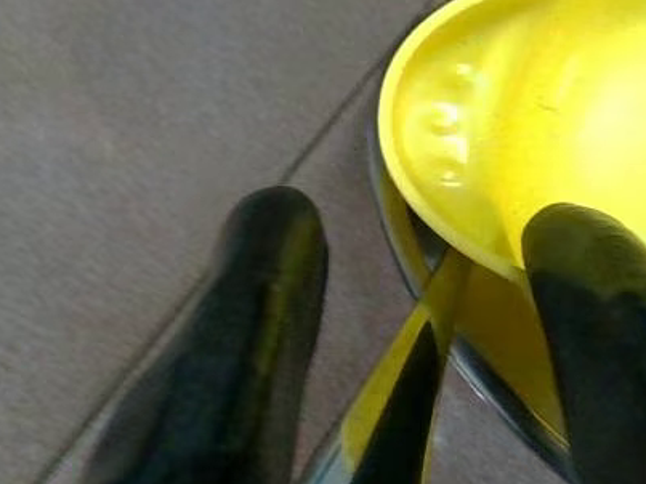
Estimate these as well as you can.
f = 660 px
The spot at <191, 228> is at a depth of 147mm.
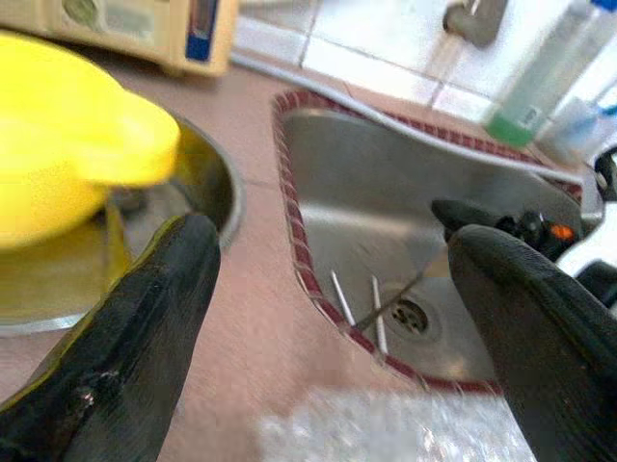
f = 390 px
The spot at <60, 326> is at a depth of 122mm.
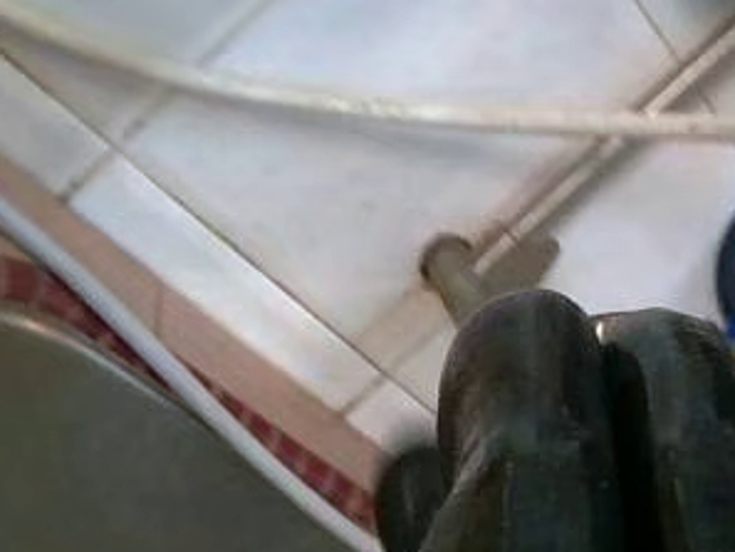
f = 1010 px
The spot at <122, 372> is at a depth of 436mm.
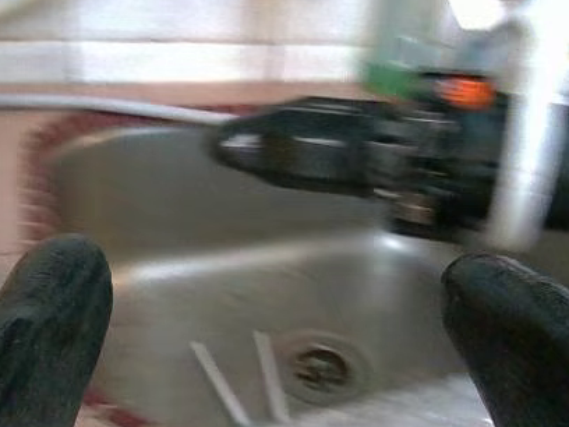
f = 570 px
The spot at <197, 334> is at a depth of 453mm.
